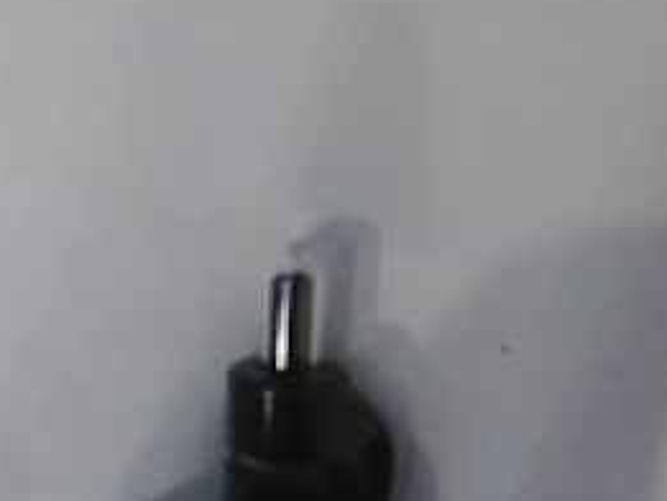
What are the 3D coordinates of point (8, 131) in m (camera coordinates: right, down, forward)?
(-0.030, -0.011, 0.117)

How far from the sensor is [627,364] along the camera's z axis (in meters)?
0.121

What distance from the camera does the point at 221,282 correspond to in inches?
4.69

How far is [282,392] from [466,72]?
0.033 metres

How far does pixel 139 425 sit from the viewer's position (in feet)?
0.398

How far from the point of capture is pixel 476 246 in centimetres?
11.9

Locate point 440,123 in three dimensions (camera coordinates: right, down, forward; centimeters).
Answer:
(1.0, -1.2, 11.7)

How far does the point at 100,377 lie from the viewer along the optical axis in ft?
0.396

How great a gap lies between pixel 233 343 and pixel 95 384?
0.014 meters

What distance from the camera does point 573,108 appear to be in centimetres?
11.6

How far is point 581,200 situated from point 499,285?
1.1 centimetres

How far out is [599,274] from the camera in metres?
0.119

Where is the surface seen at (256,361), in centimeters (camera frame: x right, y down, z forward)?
(-0.7, 1.0, 11.6)

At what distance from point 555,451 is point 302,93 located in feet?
0.139

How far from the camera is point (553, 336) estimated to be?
0.394 ft

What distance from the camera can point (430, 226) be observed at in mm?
118
